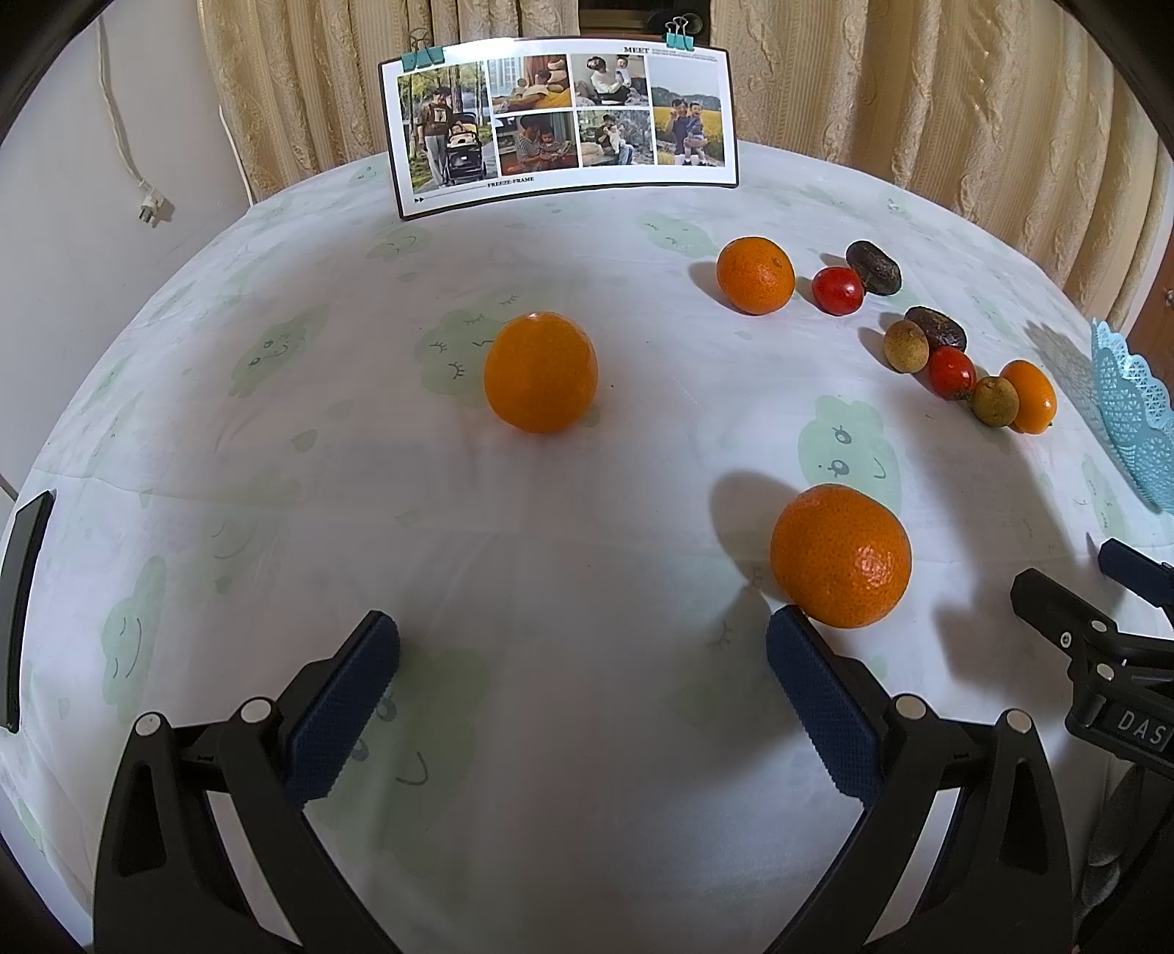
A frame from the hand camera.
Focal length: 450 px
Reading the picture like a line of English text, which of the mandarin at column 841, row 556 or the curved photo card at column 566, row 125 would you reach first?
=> the curved photo card
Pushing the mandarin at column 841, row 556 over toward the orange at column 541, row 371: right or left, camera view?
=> left
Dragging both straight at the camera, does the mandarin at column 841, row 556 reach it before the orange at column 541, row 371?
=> yes
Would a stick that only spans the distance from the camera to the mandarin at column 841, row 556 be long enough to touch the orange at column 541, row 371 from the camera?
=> no
